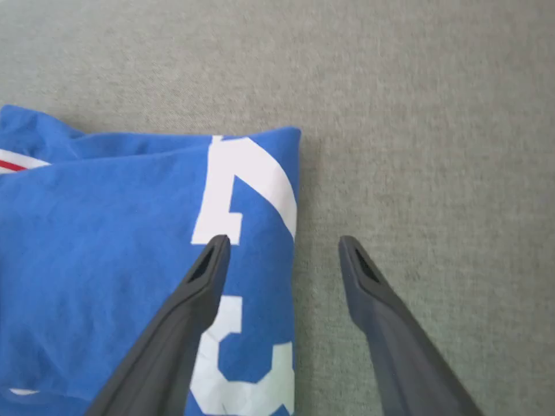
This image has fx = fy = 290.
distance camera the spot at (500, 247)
0.130 m

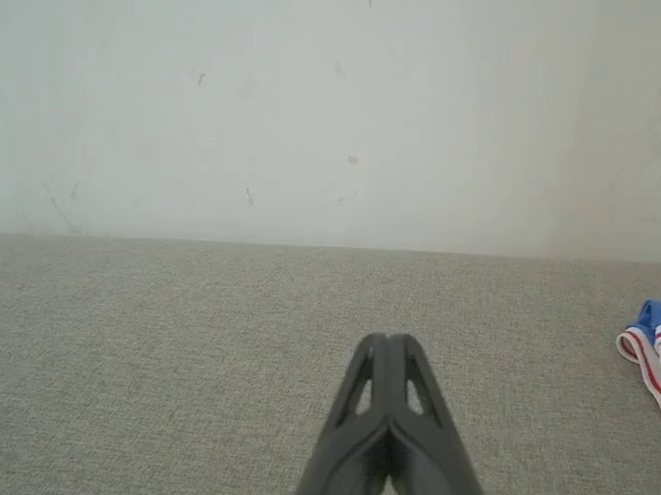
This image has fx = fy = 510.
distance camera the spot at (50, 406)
0.283 m

